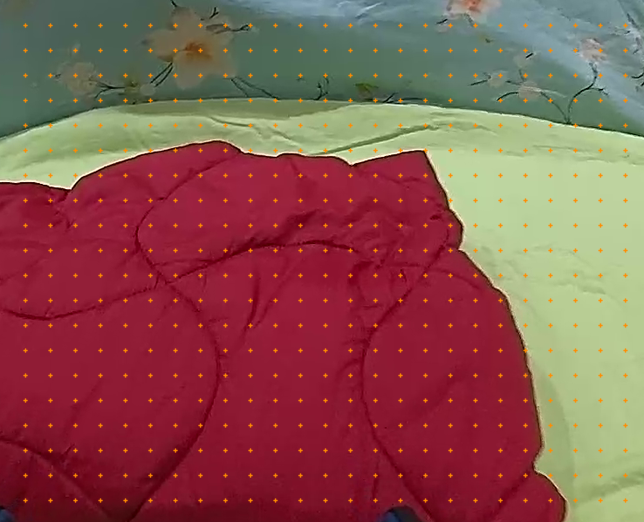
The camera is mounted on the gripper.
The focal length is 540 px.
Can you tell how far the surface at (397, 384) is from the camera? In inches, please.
8.9
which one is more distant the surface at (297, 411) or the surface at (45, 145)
surface at (45, 145)
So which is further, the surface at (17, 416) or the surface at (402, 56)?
surface at (402, 56)
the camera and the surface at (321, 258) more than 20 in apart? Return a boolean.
false
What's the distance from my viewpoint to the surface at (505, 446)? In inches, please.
8.4
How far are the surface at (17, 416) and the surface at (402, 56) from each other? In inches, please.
21.1
